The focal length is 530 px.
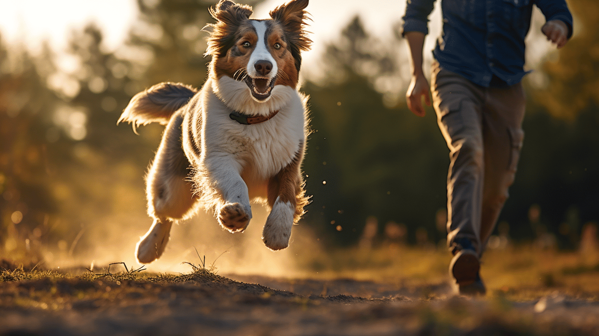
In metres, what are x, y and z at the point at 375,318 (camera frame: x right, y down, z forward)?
(0.30, 0.58, 2.06)

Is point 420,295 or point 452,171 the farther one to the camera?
point 420,295

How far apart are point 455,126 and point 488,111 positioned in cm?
34

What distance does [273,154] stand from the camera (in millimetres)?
4383

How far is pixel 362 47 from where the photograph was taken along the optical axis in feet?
82.9

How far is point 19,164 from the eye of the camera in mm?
16911

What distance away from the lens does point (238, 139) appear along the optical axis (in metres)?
4.31

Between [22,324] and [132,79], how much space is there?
74.6 ft

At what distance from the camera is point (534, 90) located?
55.8 feet

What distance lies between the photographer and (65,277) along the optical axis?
372 cm

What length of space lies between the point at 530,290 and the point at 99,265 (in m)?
5.02

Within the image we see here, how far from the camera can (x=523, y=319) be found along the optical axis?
1.88 m

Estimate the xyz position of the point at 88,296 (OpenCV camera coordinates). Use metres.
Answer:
(-1.08, 0.66, 2.71)

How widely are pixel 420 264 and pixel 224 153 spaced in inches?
318

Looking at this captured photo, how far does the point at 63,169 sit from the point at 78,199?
153 cm

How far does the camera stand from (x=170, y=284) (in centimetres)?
322

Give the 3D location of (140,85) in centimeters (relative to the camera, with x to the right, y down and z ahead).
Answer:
(-668, -345, 2222)

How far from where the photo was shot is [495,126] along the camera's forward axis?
416 centimetres

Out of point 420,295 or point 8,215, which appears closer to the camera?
point 420,295

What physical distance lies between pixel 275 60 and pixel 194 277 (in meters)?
1.79

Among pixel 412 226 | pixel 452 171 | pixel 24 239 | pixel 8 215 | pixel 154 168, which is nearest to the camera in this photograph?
pixel 452 171

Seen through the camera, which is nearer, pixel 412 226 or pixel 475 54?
pixel 475 54

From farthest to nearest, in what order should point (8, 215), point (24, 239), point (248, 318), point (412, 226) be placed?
point (412, 226) → point (8, 215) → point (24, 239) → point (248, 318)
